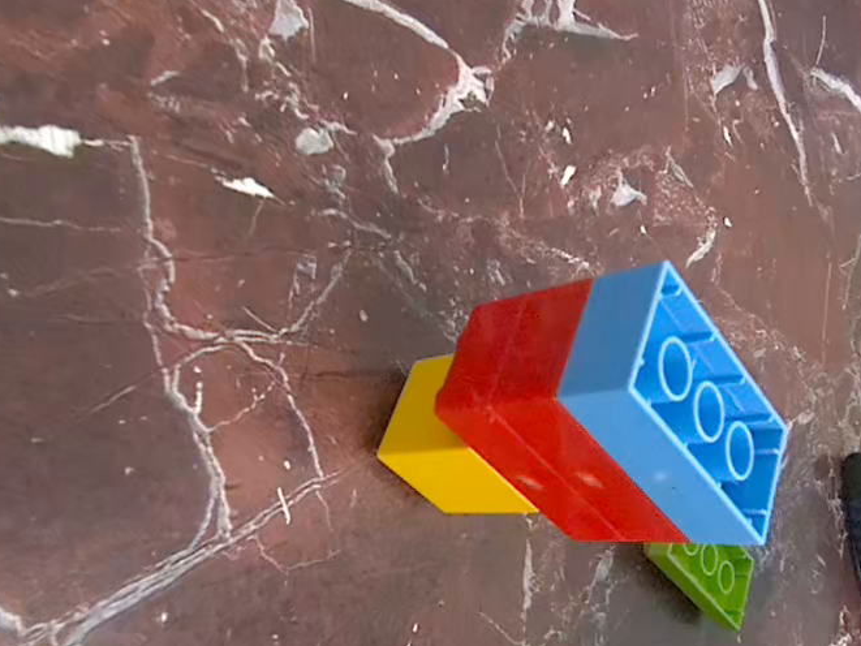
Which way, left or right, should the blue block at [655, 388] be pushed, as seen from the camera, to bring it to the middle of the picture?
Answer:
left
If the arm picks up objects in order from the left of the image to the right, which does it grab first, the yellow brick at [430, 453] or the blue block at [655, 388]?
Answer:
the yellow brick
